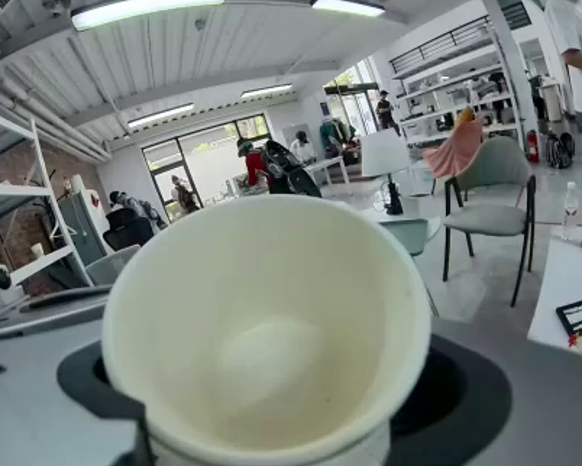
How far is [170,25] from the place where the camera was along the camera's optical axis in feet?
4.730

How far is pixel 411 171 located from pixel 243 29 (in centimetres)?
346.7

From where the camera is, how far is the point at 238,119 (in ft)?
14.750

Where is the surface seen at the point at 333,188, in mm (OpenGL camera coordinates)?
(928, 936, -4622)

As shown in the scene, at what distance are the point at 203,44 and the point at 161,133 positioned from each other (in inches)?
103.50

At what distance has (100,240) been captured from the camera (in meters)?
1.693

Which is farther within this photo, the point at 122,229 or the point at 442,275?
the point at 122,229

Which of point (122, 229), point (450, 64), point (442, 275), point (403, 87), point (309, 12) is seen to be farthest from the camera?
point (403, 87)

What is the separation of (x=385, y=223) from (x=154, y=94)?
11.948 feet

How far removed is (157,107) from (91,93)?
4.589ft

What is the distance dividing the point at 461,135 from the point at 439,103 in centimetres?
160.2

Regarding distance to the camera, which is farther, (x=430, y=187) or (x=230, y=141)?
(x=230, y=141)

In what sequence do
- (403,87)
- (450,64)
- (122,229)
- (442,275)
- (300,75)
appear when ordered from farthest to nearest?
(300,75)
(403,87)
(450,64)
(122,229)
(442,275)

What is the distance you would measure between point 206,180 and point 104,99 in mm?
2667

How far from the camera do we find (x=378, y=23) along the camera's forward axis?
2622 mm

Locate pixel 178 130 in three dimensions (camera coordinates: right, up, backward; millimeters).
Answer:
(-2461, 2228, -4089)

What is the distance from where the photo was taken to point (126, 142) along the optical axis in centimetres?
365.9

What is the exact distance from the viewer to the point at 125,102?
92.95 inches

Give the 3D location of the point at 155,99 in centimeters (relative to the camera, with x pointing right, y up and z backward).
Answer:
(-206.3, 203.4, -258.2)

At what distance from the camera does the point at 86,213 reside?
1.593 meters

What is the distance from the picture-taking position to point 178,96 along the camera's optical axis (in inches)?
120.66

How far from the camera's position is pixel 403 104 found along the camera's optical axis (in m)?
3.396

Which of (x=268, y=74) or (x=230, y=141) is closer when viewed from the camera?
(x=268, y=74)
